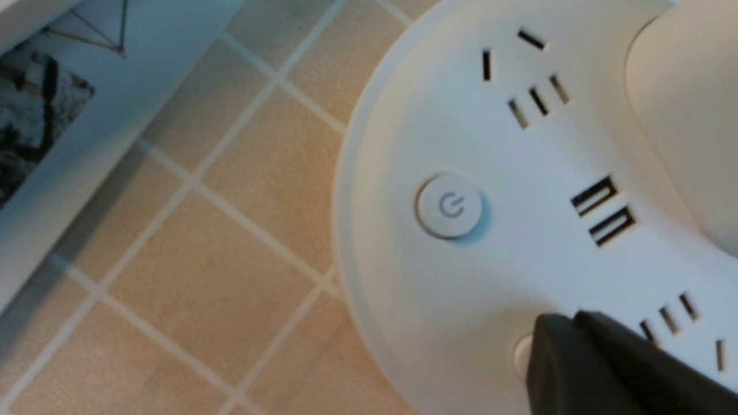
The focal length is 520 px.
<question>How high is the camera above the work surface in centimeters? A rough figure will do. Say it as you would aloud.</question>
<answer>Fifteen centimetres.</answer>
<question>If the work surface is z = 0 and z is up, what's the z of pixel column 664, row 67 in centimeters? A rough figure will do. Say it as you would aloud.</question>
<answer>Five centimetres.</answer>
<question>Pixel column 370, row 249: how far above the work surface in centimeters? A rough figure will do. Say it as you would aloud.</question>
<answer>Three centimetres.</answer>
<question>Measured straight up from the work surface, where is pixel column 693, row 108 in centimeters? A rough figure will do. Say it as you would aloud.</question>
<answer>Five centimetres.</answer>
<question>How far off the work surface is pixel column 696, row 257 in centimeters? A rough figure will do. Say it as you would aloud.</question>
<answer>Three centimetres.</answer>
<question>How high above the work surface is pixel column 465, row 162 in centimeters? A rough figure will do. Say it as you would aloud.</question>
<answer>Three centimetres.</answer>
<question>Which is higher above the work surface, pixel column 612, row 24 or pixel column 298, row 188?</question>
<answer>Pixel column 612, row 24.</answer>
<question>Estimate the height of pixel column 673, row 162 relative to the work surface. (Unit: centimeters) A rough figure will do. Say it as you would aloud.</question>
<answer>Four centimetres.</answer>
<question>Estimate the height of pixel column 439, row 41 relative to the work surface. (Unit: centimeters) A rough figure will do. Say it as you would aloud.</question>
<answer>Three centimetres.</answer>
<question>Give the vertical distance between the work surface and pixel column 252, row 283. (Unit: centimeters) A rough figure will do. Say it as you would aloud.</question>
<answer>Zero centimetres.</answer>
